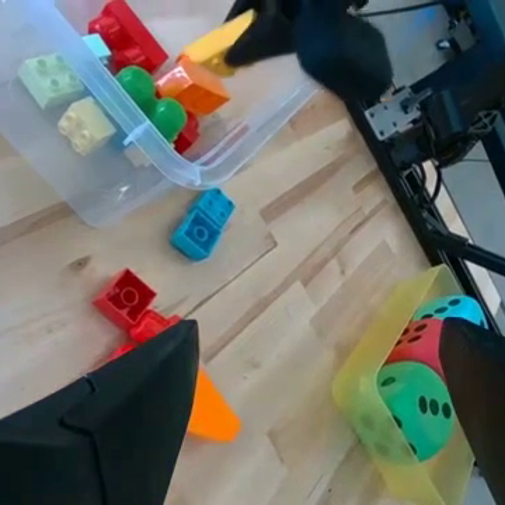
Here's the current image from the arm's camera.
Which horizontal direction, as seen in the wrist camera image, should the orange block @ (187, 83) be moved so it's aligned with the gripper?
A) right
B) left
A)
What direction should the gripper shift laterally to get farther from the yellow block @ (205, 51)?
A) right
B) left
A)
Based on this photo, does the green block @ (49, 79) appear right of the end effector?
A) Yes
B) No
B)
